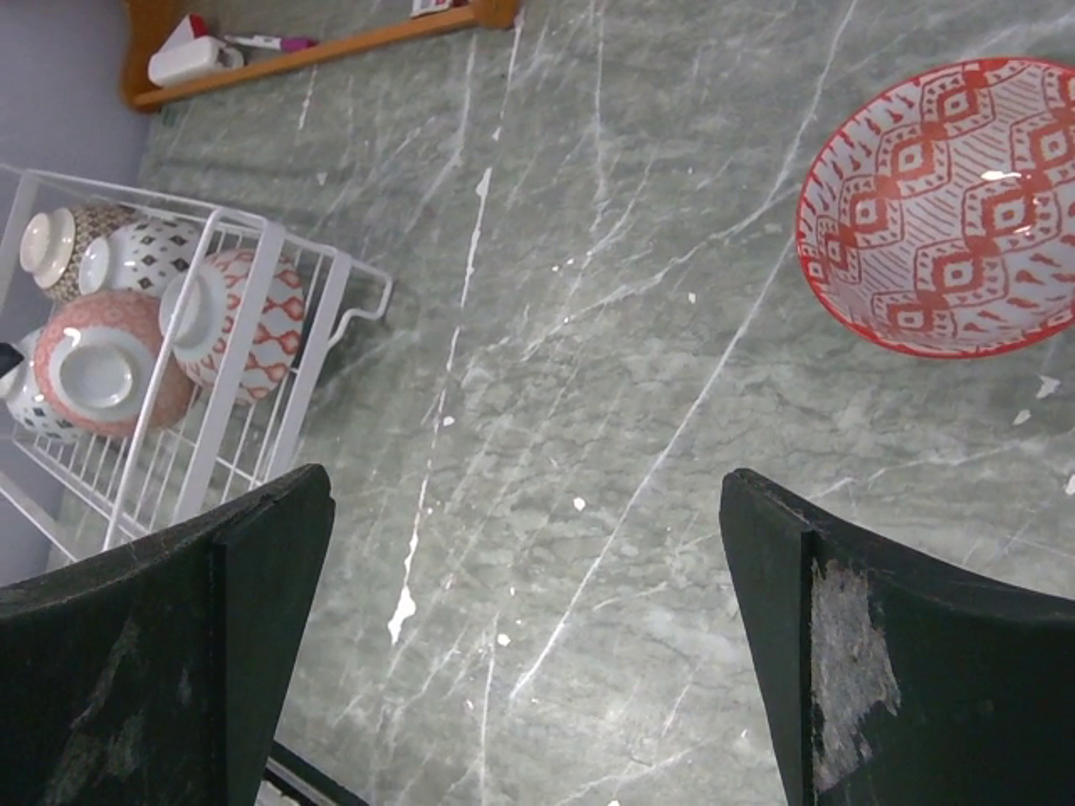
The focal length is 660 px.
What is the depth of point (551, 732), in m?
0.366
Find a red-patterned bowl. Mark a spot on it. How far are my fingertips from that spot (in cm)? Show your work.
Where the fingertips would meet: at (536, 473), depth ≈ 14.9 cm
Red-patterned bowl: at (934, 227), depth ≈ 29.5 cm
Ahead = object depth - fingertip depth = 29.5 - 14.9 = 14.6 cm
Right of the fingertips ≈ 17.6 cm
Down from the fingertips ≈ -9.4 cm
Straight-line distance = sqrt(ahead^2 + right^2 + down^2) = sqrt(14.6^2 + 17.6^2 + (-9.4)^2) = 24.7 cm
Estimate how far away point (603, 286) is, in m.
0.392
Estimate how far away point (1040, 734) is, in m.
0.059
